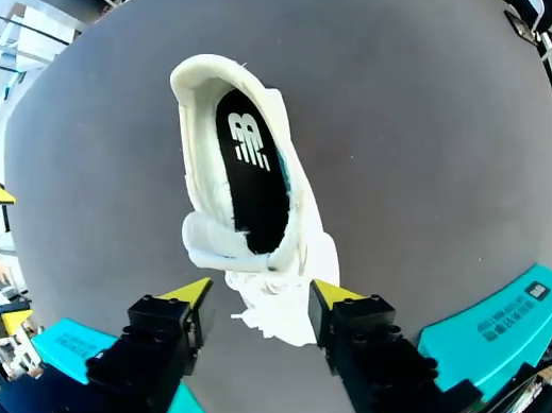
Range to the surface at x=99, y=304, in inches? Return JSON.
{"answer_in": 11.7}

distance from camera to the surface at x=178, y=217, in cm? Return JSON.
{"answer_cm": 25.4}

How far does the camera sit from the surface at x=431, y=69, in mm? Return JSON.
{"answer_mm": 200}

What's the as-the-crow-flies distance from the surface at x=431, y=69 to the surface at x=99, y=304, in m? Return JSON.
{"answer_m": 0.656}

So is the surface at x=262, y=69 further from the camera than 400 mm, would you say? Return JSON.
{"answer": false}

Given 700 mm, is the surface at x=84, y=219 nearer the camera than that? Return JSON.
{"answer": true}

